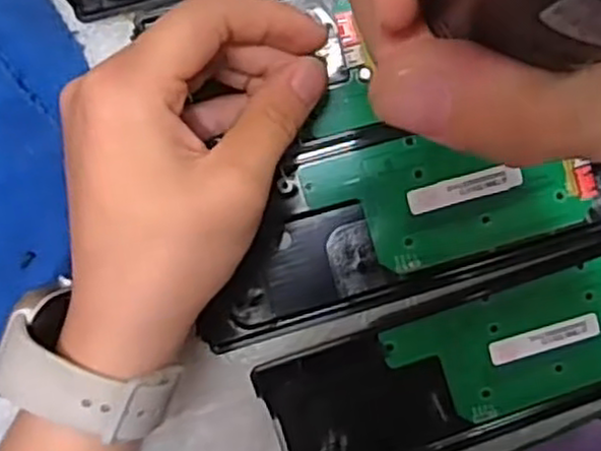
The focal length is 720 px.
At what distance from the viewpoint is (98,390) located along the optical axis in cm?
24.1

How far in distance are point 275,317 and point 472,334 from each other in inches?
3.29

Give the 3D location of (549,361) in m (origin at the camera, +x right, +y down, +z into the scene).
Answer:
(0.109, 0.059, 0.297)

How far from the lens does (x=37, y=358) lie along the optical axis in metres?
0.24

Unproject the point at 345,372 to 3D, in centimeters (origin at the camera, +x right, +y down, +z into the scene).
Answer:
(2.2, 6.4, 31.2)

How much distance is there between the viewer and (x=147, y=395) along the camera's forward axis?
24.7 centimetres

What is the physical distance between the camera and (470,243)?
0.30 meters

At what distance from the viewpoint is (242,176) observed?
241 millimetres

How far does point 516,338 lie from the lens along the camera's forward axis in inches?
11.71

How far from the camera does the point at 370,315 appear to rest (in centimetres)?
31.0

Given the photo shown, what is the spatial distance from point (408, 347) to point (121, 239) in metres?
0.13

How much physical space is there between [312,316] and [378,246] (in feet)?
0.14

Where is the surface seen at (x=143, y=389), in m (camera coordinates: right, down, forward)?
(-0.048, 0.053, 0.245)

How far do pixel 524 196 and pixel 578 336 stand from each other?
0.07 metres

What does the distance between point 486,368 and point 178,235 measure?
0.14 meters

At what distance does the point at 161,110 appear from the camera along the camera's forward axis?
0.759ft

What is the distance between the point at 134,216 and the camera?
0.23m

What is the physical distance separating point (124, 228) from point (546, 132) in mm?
147
